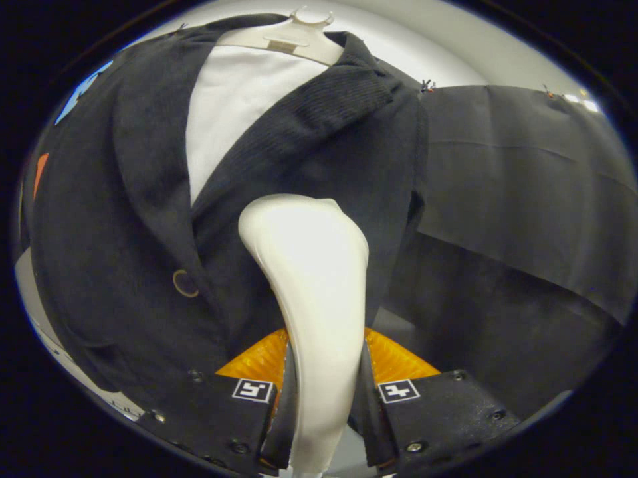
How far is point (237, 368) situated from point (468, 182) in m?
0.678

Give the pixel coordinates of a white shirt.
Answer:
(232, 100)

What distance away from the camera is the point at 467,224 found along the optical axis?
497 mm

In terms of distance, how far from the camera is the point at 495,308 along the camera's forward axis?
44.9 cm

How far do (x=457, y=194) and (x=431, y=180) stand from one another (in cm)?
10.8

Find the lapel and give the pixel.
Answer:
(299, 126)

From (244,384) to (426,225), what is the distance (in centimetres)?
66.7

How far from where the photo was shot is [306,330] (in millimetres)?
103

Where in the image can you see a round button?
(185, 283)

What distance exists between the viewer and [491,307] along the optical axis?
46.1 cm

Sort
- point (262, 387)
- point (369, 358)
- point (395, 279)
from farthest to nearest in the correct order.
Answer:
point (395, 279)
point (369, 358)
point (262, 387)

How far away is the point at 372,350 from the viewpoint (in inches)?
4.05

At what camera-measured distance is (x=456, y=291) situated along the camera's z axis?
568mm

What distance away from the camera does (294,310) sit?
0.354ft

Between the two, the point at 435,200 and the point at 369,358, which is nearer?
the point at 369,358

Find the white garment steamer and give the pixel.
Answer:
[312, 279]

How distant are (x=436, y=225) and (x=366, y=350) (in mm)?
592

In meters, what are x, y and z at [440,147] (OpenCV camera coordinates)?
(0.392, -0.349, 0.559)

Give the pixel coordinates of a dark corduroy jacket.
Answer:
[120, 220]

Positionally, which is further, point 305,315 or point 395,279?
point 395,279

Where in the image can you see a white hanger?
(299, 36)

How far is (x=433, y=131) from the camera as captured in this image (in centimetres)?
57.4

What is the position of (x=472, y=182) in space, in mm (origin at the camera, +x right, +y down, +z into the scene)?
(438, -191, 479)
